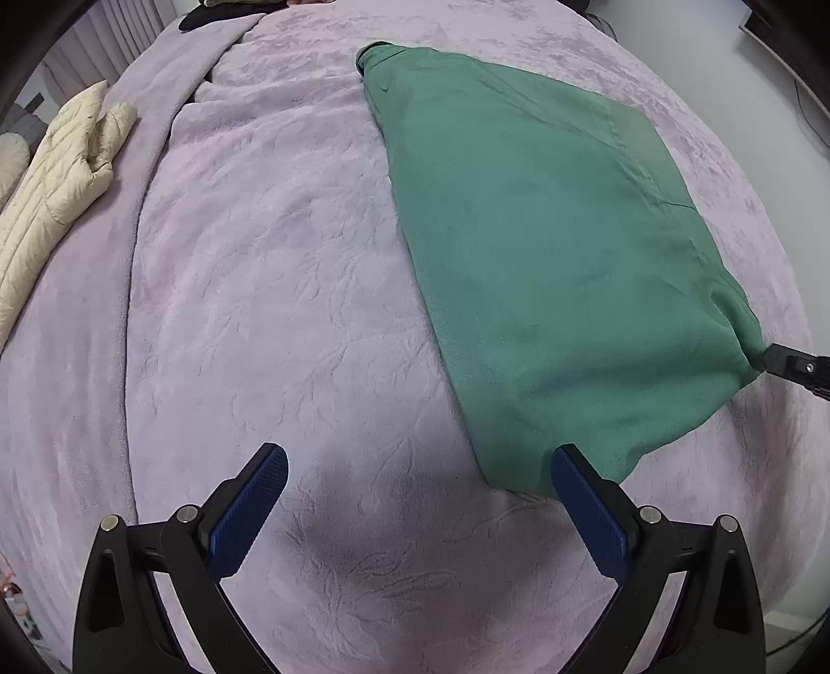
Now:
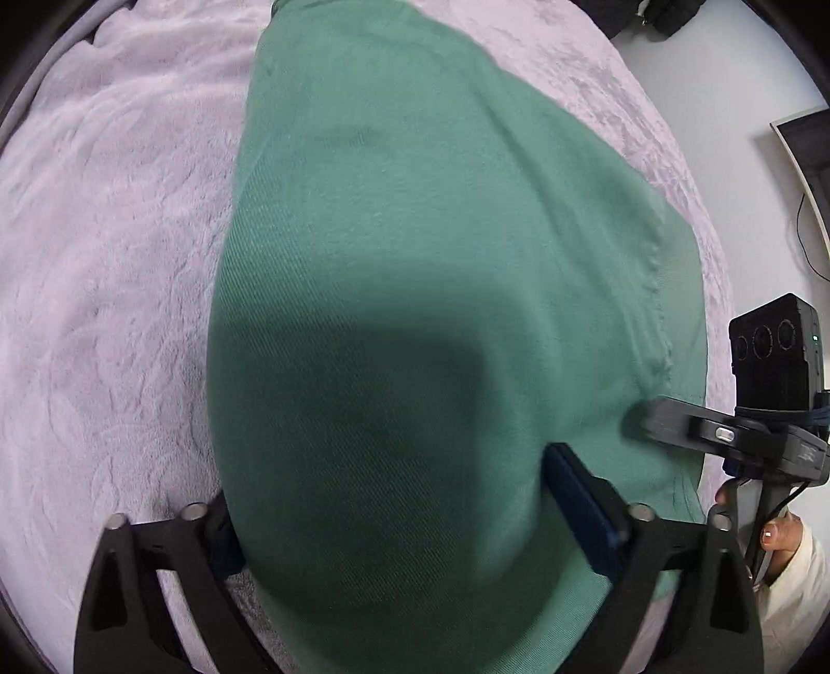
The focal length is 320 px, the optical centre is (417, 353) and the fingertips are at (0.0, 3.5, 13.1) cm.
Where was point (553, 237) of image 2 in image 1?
[561, 146]
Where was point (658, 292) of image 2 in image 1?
[624, 145]
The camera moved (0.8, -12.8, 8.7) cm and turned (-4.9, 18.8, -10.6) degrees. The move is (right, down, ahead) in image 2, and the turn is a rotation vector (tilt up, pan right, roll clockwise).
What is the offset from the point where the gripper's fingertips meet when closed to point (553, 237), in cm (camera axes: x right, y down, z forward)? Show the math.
Match in image 1: (561, 146)
Lens distortion: too large to triangulate
Depth by eye: about 13.1 cm
Right of the camera: about 6.3 cm
Down from the camera: about -5.4 cm
From the fingertips = (right, down, depth) - fingertips = (6.3, -5.4, 13.1) - (0.0, 3.5, 13.1) = (6.3, -8.9, 0.0) cm
Would closing now pinch that exact spot? no
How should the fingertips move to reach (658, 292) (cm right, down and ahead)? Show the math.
Match in image 1: (624, 145)
Lens distortion: too large to triangulate
Depth by eye: about 16.3 cm
Right of the camera: about 15.8 cm
Down from the camera: about -4.0 cm
From the fingertips = (right, down, depth) - fingertips = (15.8, -4.0, 16.3) - (0.0, 3.5, 13.1) = (15.8, -7.5, 3.2) cm
Would closing now pinch that exact spot? no
